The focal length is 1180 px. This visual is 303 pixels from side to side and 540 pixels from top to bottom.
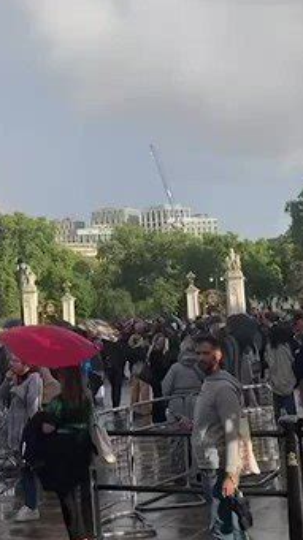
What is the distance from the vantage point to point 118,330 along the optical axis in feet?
107

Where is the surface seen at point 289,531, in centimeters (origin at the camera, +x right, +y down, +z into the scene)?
(110, 209, 963)

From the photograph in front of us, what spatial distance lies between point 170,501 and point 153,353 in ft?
20.5

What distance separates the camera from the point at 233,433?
8476 mm

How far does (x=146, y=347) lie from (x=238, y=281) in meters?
48.8

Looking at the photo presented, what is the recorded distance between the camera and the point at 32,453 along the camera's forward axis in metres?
10.5

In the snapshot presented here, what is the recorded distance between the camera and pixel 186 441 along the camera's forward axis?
13.0m

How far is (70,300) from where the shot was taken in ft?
248

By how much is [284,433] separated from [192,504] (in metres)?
3.46

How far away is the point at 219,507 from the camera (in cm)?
835

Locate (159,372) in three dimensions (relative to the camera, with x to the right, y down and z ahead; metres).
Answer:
(0.12, 1.65, 19.03)

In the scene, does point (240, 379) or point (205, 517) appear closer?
point (205, 517)

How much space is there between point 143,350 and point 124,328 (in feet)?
19.5

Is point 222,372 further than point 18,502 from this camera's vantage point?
No

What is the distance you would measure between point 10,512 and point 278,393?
5.20 metres

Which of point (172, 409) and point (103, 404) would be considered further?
point (103, 404)

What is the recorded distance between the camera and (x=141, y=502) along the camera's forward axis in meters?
12.5

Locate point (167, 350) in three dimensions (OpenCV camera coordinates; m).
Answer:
(0.25, 1.31, 19.17)

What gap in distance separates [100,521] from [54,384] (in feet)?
6.44

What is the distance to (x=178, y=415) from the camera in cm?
1310

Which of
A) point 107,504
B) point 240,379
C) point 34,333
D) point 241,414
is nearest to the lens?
point 241,414

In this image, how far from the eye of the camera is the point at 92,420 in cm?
1046

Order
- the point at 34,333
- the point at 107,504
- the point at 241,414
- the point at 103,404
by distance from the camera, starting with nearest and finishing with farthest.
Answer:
the point at 241,414 → the point at 34,333 → the point at 107,504 → the point at 103,404
